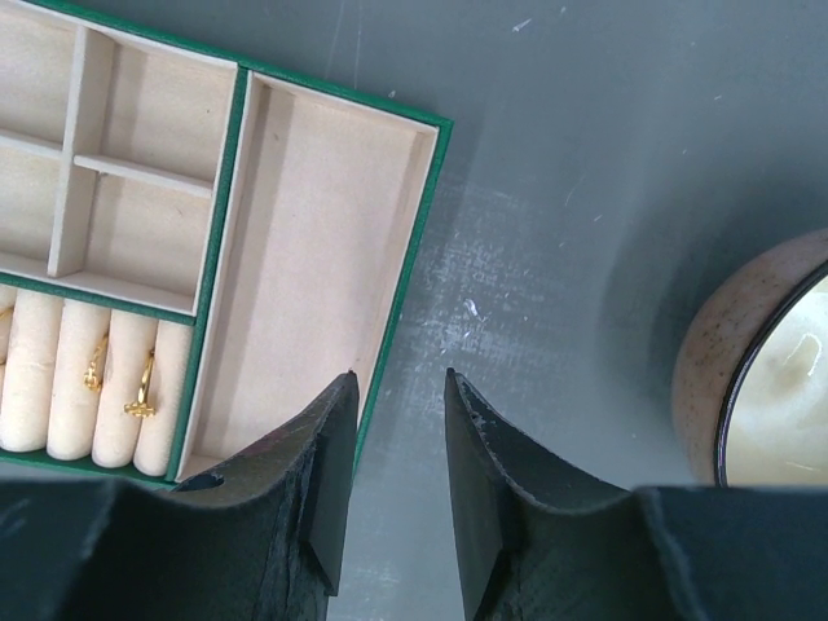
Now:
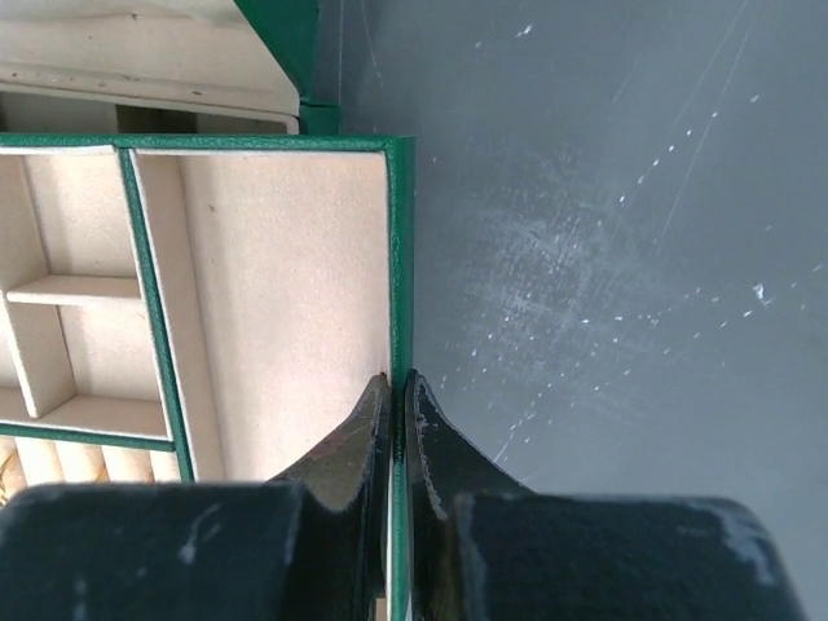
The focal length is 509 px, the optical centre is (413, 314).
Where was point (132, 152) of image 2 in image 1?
moved
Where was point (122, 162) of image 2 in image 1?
moved
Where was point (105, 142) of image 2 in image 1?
moved
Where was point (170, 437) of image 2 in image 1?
moved
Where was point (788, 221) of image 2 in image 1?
[476, 224]
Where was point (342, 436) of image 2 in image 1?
on the gripper
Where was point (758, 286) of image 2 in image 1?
[468, 301]
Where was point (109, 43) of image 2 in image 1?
out of view
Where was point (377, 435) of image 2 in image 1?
on the gripper
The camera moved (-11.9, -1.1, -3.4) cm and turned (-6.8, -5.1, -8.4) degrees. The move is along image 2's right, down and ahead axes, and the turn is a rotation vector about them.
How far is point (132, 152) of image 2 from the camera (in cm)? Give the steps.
Match in image 1: it moved, so can't triangulate
Depth ≈ 12.2 cm
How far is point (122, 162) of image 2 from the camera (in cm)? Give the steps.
Match in image 1: it moved, so can't triangulate
Depth ≈ 12.2 cm
